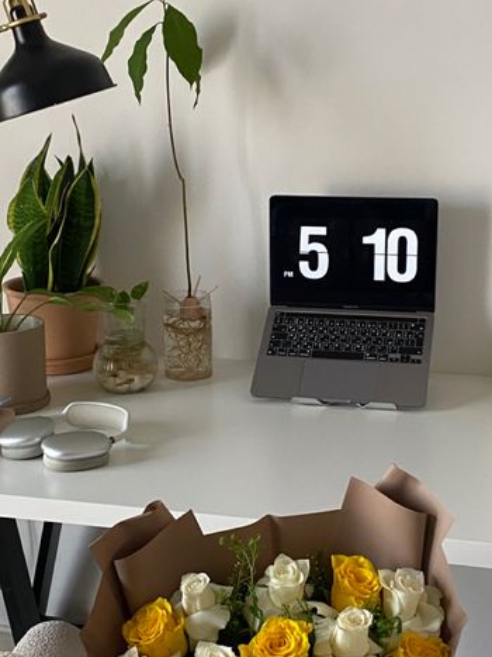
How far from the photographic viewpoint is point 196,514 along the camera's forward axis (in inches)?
60.3

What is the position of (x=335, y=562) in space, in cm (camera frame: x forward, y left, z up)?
(100, -7, -19)

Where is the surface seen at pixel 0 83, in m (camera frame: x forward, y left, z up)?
(1.74, 0.36, 0.35)

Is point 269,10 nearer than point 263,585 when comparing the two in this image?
No

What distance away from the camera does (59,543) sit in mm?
2435

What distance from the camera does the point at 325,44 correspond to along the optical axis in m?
2.03

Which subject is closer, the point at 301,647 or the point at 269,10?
the point at 301,647

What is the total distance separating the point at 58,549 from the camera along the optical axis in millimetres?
2445

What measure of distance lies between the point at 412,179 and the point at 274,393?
0.44 metres

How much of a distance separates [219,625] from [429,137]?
4.09ft

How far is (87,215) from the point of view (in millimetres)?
2079

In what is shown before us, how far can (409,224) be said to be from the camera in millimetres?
1994

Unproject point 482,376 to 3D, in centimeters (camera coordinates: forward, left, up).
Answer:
(209, -41, -8)

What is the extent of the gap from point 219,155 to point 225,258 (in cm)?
19

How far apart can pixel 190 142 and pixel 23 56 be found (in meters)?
0.47

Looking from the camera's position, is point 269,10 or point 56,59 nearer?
point 56,59

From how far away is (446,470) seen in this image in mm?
1658

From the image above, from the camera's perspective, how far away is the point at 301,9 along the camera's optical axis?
2029mm

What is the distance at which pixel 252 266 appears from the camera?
2164 mm

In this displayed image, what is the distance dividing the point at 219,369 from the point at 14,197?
1.56 ft

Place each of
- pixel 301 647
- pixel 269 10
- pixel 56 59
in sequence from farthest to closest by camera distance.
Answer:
pixel 269 10 → pixel 56 59 → pixel 301 647

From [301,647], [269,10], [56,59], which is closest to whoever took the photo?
[301,647]

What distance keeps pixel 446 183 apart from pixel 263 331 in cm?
40
